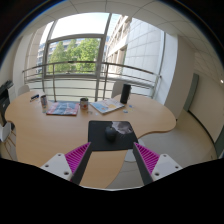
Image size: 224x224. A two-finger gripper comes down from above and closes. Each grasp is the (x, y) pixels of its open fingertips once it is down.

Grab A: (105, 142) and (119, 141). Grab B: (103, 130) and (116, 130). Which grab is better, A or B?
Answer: B

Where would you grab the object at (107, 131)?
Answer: [[103, 134], [117, 134]]

